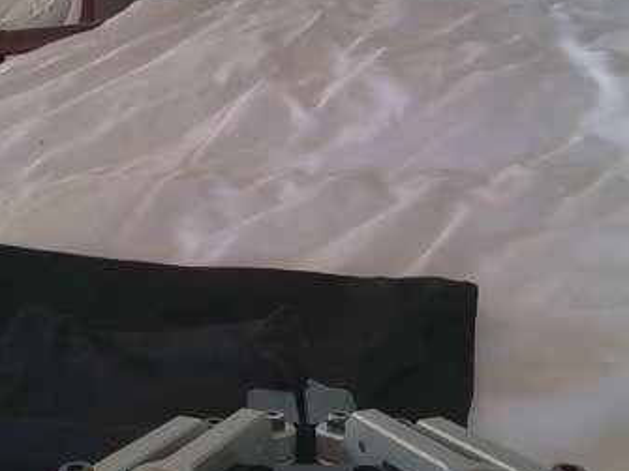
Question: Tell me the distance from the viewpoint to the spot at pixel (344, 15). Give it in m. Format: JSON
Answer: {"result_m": 1.251}

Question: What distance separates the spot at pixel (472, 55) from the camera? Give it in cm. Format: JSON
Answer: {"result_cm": 89.2}

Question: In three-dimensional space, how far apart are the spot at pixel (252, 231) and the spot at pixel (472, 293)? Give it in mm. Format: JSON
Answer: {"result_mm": 172}

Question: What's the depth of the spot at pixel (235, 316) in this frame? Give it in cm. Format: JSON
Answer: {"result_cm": 39.5}

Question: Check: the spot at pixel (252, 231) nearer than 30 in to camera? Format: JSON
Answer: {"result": true}

